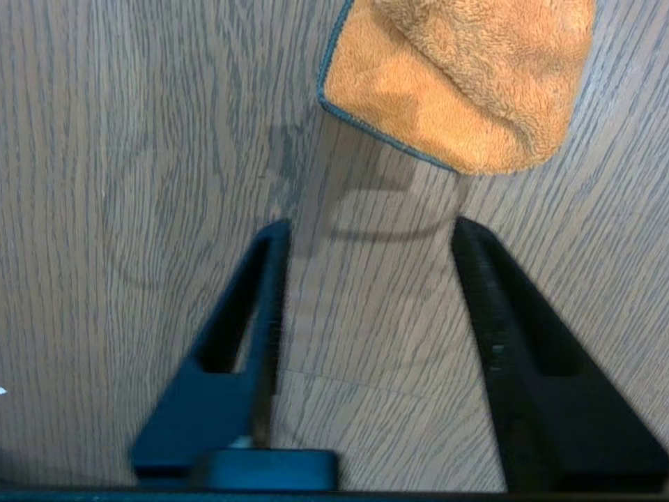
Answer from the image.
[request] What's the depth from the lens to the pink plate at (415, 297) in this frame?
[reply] No pink plate in view, so I can't say.
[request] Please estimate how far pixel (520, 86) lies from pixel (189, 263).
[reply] Best guess: 22.8 cm.
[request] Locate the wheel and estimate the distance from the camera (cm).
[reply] I'd need a view that shows the wheel, and this one doesn't.
